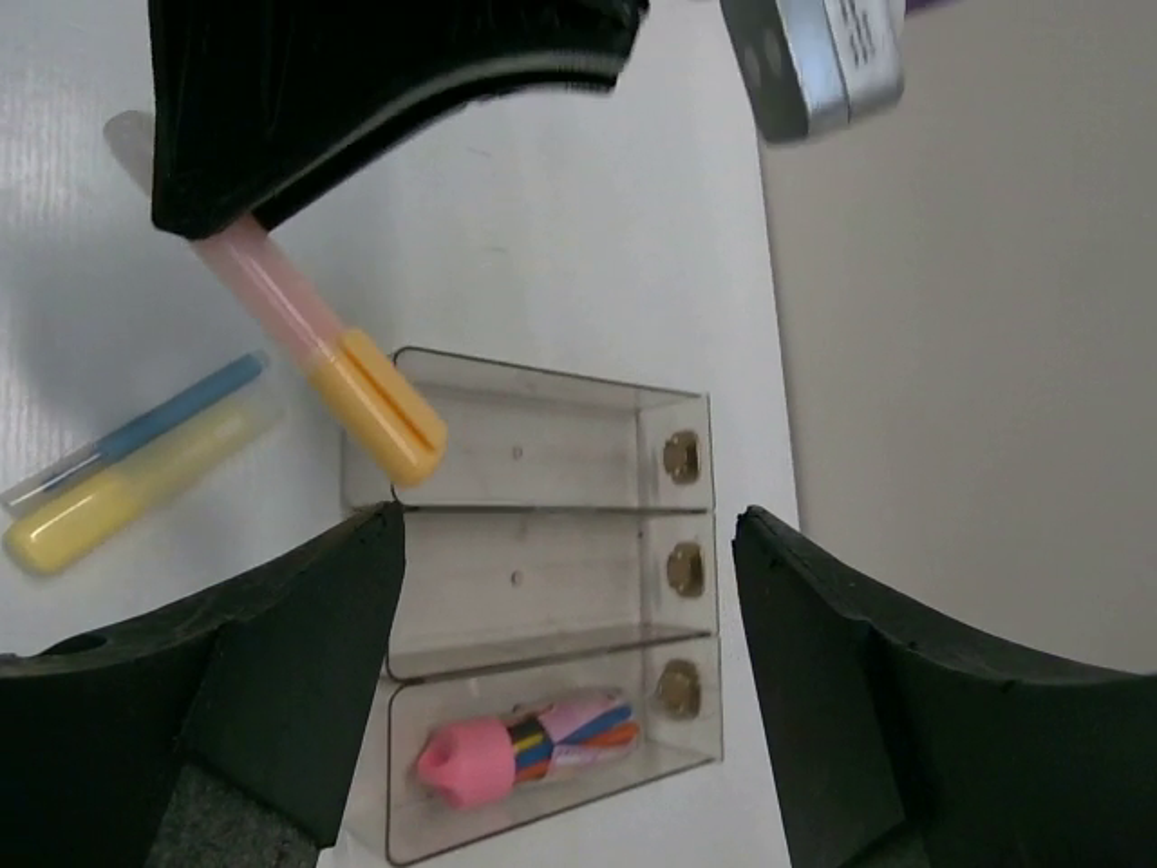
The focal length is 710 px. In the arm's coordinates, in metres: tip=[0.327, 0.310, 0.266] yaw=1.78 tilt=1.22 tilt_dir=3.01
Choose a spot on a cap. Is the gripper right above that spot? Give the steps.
Cap: pixel (371, 402)
Where the gripper would land: (231, 555)
Gap right in the picture ≈ -0.019 m (measured parallel to the ground, though from here the point appears right of the landing spot)
Gap up in the picture ≈ 0.034 m
Picture right, in the arm's axes = (cos(yaw), sin(yaw)) = (cos(1.78), sin(1.78)) = (-0.208, 0.978)
Picture up, in the arm's axes = (-sin(yaw), cos(yaw)) = (-0.978, -0.208)
Move = gap right · picture right + gap up · picture up = -0.019 · (-0.208, 0.978) + 0.034 · (-0.978, -0.208) = (-0.029, -0.026) m
Target = tip + move = (0.327, 0.310) + (-0.029, -0.026) = (0.298, 0.284) m
Distance to move = √((-0.029)² + (-0.026)²) = 0.039 m
Lined up (within 0.02 m)? 0.039 ≥ 0.02, so no
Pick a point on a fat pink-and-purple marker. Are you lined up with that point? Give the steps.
Fat pink-and-purple marker: pixel (525, 751)
Where the gripper would land: (231, 555)
Gap right in the picture ≈ 0.147 m
Gap up in the picture ≈ -0.101 m
Picture right, in the arm's axes = (cos(yaw), sin(yaw)) = (cos(1.78), sin(1.78)) = (-0.208, 0.978)
Picture up, in the arm's axes = (-sin(yaw), cos(yaw)) = (-0.978, -0.208)
Move = gap right · picture right + gap up · picture up = 0.147 · (-0.208, 0.978) + (-0.101) · (-0.978, -0.208) = (0.068, 0.165) m
Target = tip + move = (0.327, 0.310) + (0.068, 0.165) = (0.395, 0.475) m
Distance to move = √(0.068² + 0.165²) = 0.178 m
Lined up (within 0.02 m)? 0.178 ≥ 0.02, so no
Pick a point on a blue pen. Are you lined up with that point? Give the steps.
Blue pen: pixel (147, 429)
Where the gripper would land: (231, 555)
Gap right in the picture ≈ -0.043 m
Gap up in the picture ≈ 0.053 m
Picture right, in the arm's axes = (cos(yaw), sin(yaw)) = (cos(1.78), sin(1.78)) = (-0.208, 0.978)
Picture up, in the arm's axes = (-sin(yaw), cos(yaw)) = (-0.978, -0.208)
Move = gap right · picture right + gap up · picture up = -0.043 · (-0.208, 0.978) + 0.053 · (-0.978, -0.208) = (-0.043, -0.053) m
Target = tip + move = (0.327, 0.310) + (-0.043, -0.053) = (0.284, 0.257) m
Distance to move = √((-0.043)² + (-0.053)²) = 0.068 m
Lined up (within 0.02 m)? 0.068 ≥ 0.02, so no
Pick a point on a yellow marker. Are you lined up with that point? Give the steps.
Yellow marker: pixel (129, 492)
Where the gripper would land: (231, 555)
Gap right in the picture ≈ -0.047 m
Gap up in the picture ≈ 0.024 m
Picture right, in the arm's axes = (cos(yaw), sin(yaw)) = (cos(1.78), sin(1.78)) = (-0.208, 0.978)
Picture up, in the arm's axes = (-sin(yaw), cos(yaw)) = (-0.978, -0.208)
Move = gap right · picture right + gap up · picture up = -0.047 · (-0.208, 0.978) + 0.024 · (-0.978, -0.208) = (-0.014, -0.051) m
Target = tip + move = (0.327, 0.310) + (-0.014, -0.051) = (0.313, 0.259) m
Distance to move = √((-0.014)² + (-0.051)²) = 0.053 m
Lined up (within 0.02 m)? 0.053 ≥ 0.02, so no
